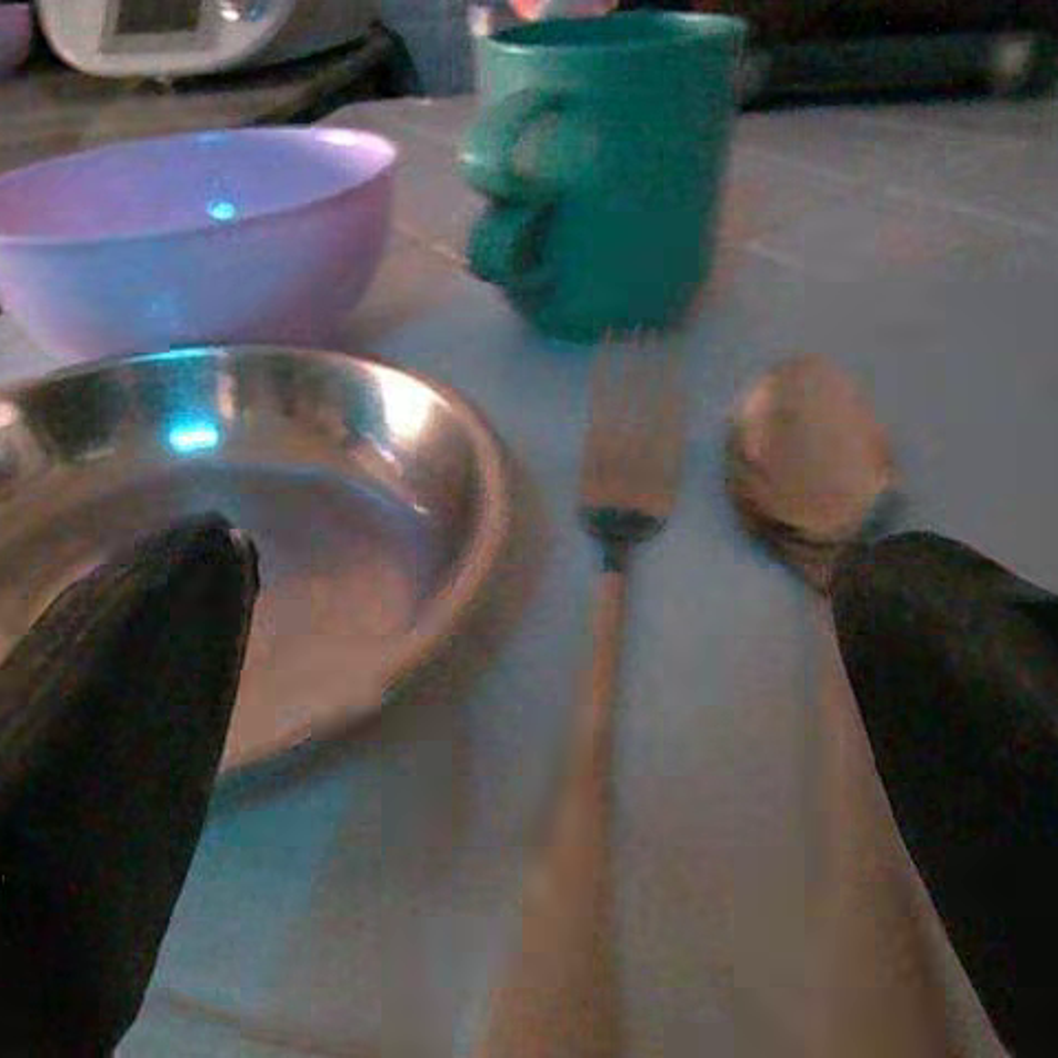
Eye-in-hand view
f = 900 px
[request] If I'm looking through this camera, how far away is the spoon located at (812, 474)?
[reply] The range from the camera to the spoon located at (812, 474) is 21.0 centimetres.
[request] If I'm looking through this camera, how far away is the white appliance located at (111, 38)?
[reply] The range from the camera to the white appliance located at (111, 38) is 79.2 centimetres.
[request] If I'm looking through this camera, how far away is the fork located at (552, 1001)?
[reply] The range from the camera to the fork located at (552, 1001) is 12.4 centimetres.
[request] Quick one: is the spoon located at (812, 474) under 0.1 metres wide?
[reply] Yes
